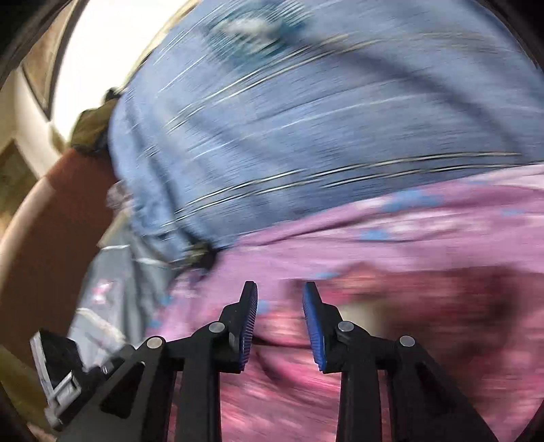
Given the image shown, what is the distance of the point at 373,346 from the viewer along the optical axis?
0.214ft

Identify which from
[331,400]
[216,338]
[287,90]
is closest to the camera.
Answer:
[216,338]

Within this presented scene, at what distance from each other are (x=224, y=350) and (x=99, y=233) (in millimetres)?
704

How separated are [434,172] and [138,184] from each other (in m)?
0.56

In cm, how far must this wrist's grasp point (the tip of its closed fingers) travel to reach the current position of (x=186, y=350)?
7.4

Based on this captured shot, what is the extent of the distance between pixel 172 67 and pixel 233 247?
34.4cm

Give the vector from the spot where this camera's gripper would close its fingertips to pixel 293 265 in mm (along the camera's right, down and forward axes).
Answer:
(20, 2, 113)

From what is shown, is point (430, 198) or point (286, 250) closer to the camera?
point (430, 198)

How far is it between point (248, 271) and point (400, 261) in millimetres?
195

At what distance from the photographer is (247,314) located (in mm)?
88

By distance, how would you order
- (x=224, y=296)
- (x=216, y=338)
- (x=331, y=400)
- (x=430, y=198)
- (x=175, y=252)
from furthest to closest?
(x=175, y=252)
(x=224, y=296)
(x=430, y=198)
(x=331, y=400)
(x=216, y=338)

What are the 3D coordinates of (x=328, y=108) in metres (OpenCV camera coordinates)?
(0.060, -0.138, 0.200)

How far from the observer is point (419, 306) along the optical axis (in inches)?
5.25

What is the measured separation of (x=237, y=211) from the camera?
1.070ft

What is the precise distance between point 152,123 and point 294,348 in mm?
440

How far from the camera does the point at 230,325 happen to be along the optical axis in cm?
8.0

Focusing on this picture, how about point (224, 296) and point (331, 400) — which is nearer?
point (331, 400)

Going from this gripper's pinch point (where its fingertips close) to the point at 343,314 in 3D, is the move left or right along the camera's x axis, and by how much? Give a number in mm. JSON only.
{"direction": "right", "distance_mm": 60}

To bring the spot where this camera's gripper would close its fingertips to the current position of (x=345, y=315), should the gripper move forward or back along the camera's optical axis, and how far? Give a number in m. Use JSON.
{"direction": "forward", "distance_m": 0.039}

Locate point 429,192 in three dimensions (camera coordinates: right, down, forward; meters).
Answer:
(0.154, -0.039, 0.165)

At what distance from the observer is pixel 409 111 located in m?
0.16

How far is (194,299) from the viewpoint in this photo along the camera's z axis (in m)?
0.31

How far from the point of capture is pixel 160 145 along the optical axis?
338 millimetres

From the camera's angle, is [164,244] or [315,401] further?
[164,244]

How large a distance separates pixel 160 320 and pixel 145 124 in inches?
15.18

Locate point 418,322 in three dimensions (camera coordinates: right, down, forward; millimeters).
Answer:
(113, 72, 126)

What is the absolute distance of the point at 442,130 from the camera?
14.9cm
